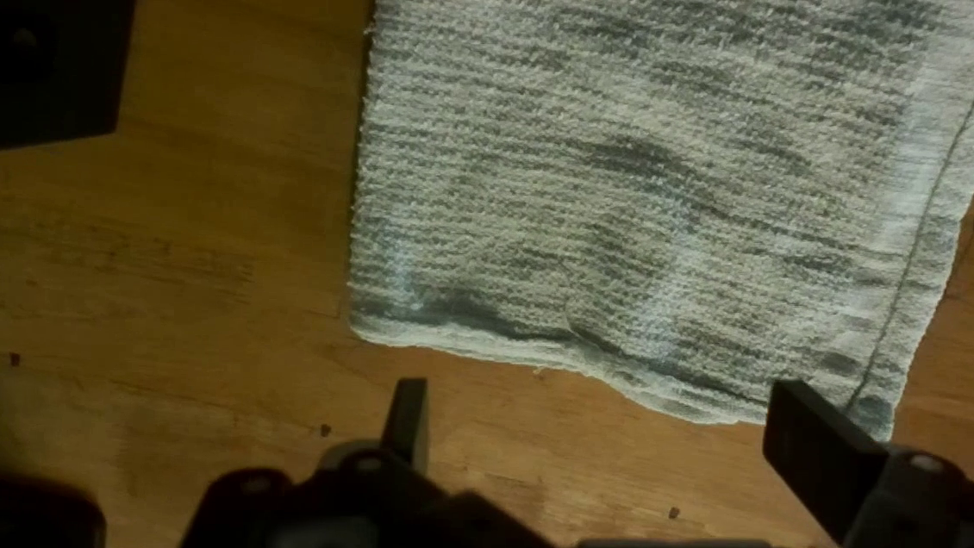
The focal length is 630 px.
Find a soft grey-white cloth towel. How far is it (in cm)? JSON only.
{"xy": [671, 175], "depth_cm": 22.5}
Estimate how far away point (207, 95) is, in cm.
23.6
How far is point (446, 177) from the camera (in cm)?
23.0
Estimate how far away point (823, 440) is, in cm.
13.3
